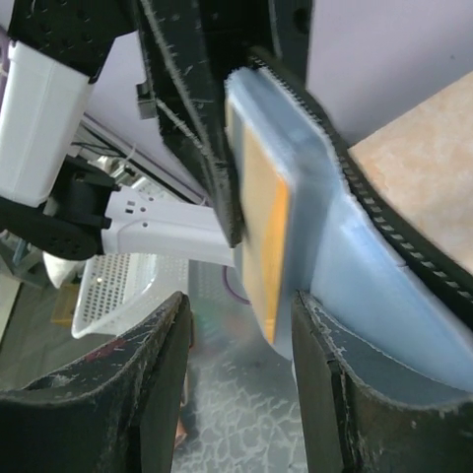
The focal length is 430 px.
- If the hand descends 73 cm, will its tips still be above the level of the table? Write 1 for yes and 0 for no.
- 0
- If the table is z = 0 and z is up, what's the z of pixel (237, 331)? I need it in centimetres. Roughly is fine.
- Its height is 0 cm.
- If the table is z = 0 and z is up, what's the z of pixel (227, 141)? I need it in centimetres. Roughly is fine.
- It's 39 cm up.
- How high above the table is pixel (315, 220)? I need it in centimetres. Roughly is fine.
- It's 39 cm up.
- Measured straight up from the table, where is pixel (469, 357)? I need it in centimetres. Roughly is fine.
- Its height is 39 cm.
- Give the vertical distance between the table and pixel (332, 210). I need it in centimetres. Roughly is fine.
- Its height is 39 cm.
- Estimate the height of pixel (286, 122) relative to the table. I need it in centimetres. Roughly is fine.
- It's 40 cm up.
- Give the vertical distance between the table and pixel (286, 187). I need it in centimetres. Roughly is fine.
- Its height is 40 cm.
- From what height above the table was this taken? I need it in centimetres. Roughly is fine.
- It's 47 cm up.
